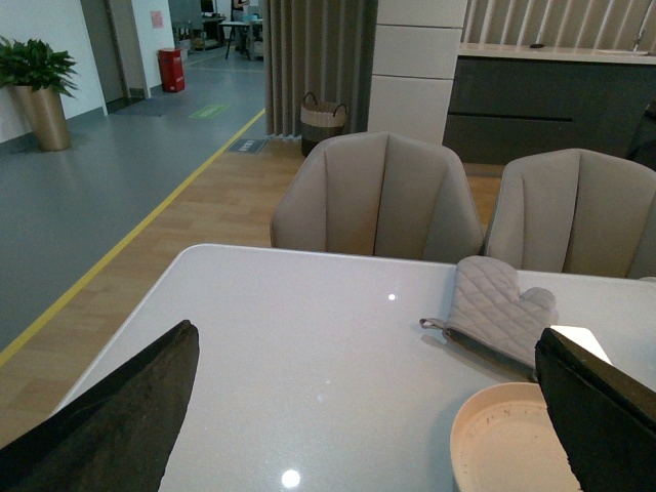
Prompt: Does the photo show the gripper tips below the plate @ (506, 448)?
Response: No.

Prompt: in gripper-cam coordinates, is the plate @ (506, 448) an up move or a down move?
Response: In the picture, down.

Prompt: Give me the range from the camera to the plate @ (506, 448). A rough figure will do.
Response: Maybe 44 cm.

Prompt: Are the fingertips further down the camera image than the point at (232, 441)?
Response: No.

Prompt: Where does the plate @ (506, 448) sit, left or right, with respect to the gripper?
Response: Pretty sure it's right.

